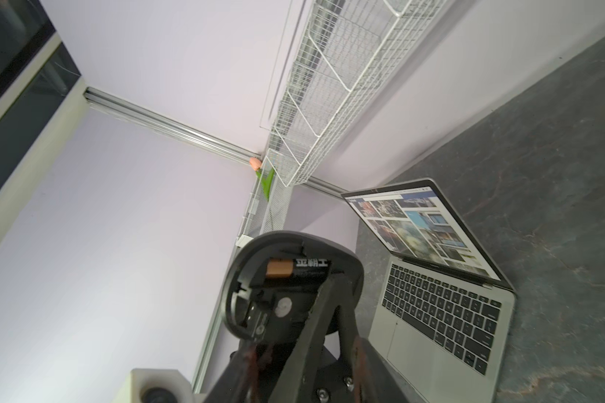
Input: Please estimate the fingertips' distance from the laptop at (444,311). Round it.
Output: approximately 18 inches
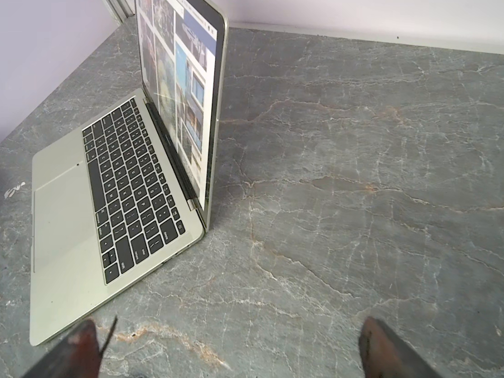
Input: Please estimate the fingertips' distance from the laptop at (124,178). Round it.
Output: approximately 14 inches
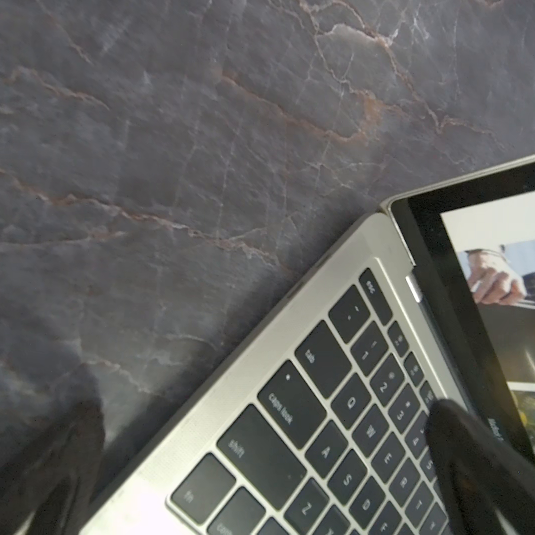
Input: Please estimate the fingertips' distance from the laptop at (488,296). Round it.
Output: approximately 4 inches
